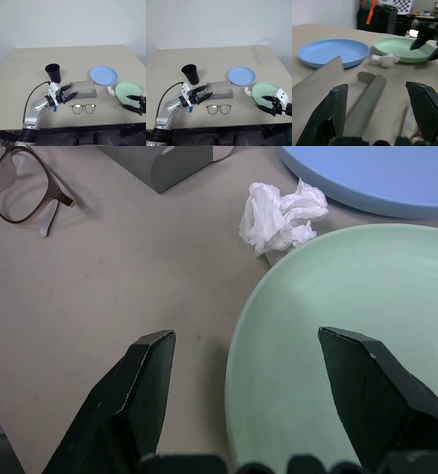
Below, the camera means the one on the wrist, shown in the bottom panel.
- What's the additional depth of pixel (394, 269) compared with pixel (373, 382)? Reply in plain English.
- Pixel (394, 269) is farther by 78 millimetres.
- How far into the scene is the mint green plate @ (291, 352), counting from the camera? Reply in plain English.
- The camera is 129 millimetres from the mint green plate @ (291, 352).
- Quick one: pixel (284, 437) or pixel (281, 241), which is farther out from the camera? Reply in plain English.
- Pixel (281, 241) lies farther out.
- Tell me the distance from the camera to pixel (171, 211). Reply in plain English.
- 177 millimetres, roughly.
- Tell me the distance from the viewpoint to pixel (39, 315). Reply in plain English.
- Roughly 138 millimetres from the viewpoint.
- Please verify whether the lens is less than 70 millimetres from pixel (122, 276).
- nope
